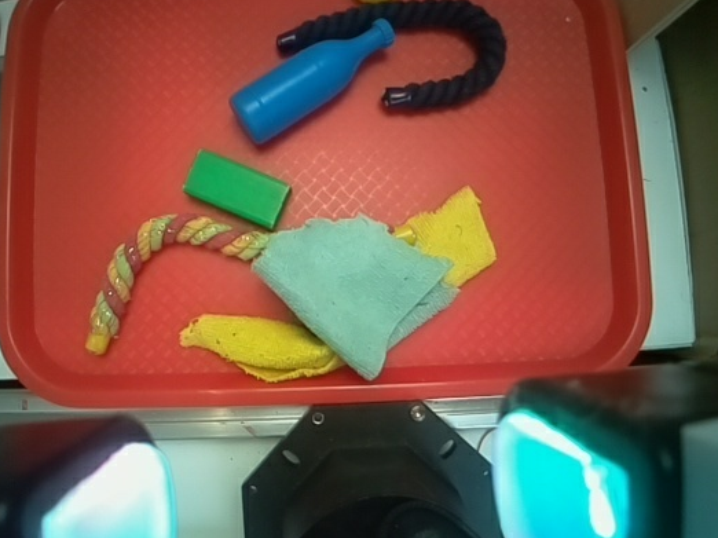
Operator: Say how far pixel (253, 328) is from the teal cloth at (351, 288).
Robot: 2.6 inches
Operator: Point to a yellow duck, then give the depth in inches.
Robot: I don't see a yellow duck.
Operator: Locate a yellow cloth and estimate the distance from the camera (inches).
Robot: (263, 344), 10.6 inches
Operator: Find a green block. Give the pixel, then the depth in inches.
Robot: (237, 187), 11.0 inches
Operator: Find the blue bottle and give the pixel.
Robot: (306, 79)
